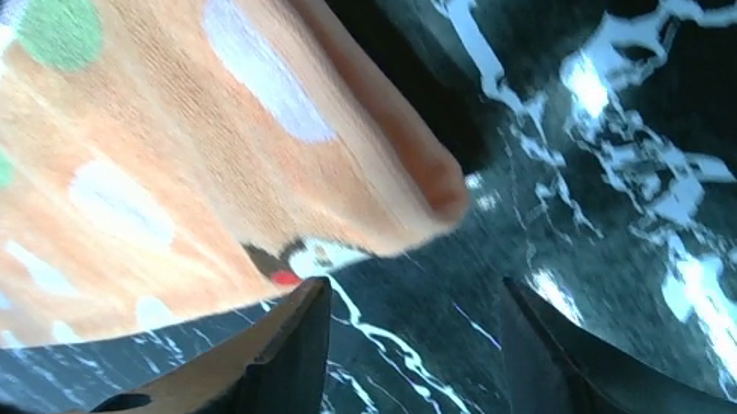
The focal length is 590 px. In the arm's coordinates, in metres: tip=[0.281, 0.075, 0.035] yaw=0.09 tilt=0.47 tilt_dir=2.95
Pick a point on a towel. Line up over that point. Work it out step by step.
Towel: pixel (180, 145)
Going straight down, the gripper lands at: (458, 220)
Offset right in the image ≈ -0.090 m
Offset up in the image ≈ 0.006 m
Image right, in the arm's axes = (cos(yaw), sin(yaw)) = (cos(0.09), sin(0.09)) = (0.996, 0.090)
Image up, in the arm's axes = (-sin(yaw), cos(yaw)) = (-0.090, 0.996)
Move = offset right × image right + offset up × image up = -0.090 × (0.996, 0.090) + 0.006 × (-0.090, 0.996) = (-0.090, -0.002) m
Target = tip + move = (0.281, 0.075) + (-0.090, -0.002) = (0.191, 0.073) m
Distance to move = √((-0.090)² + (-0.002)²) = 0.090 m
Lined up to begin with (within 0.02 m)? 0.090 ≥ 0.02, so no
